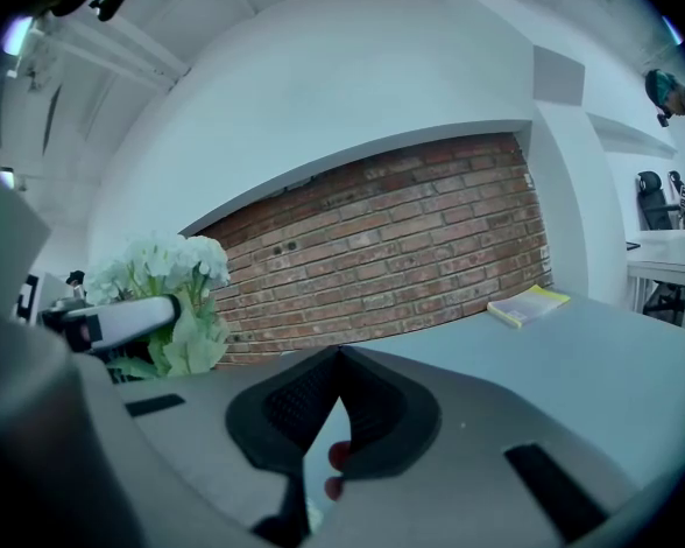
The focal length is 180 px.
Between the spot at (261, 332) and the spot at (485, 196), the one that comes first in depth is the spot at (485, 196).
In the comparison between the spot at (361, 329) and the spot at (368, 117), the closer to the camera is the spot at (368, 117).
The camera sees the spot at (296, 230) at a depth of 0.676 meters.
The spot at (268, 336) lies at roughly 0.768 meters from the camera.
